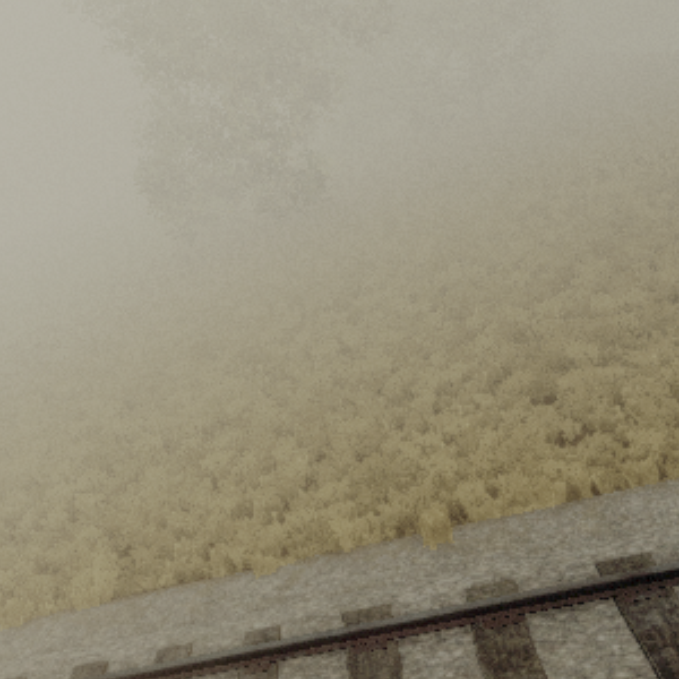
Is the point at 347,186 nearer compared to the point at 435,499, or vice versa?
the point at 435,499

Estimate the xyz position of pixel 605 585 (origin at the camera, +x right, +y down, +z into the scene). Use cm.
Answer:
(262, 246, 719)

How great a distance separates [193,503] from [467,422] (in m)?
4.79

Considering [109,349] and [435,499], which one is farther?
[109,349]

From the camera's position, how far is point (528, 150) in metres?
33.7

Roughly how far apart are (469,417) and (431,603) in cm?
486

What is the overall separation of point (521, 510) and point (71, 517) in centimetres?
834

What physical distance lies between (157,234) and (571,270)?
1115 inches

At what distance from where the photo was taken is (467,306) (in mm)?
17043

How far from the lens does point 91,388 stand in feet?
64.7

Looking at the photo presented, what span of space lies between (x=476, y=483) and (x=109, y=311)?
19.2m

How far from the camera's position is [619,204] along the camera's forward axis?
20.9 meters

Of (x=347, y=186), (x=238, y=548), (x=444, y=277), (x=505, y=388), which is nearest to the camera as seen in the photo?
(x=238, y=548)

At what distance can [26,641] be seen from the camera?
914 cm

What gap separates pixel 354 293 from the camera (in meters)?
21.4

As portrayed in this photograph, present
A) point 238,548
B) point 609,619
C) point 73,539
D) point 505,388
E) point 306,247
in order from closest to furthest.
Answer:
point 609,619 → point 238,548 → point 73,539 → point 505,388 → point 306,247

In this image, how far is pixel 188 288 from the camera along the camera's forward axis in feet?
89.3

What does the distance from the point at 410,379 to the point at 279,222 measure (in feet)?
67.3

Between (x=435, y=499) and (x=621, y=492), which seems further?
(x=435, y=499)

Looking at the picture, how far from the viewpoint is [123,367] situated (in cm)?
1978

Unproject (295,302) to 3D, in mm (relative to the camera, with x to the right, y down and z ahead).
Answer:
(-1388, -1030, 21806)

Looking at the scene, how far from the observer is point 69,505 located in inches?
521
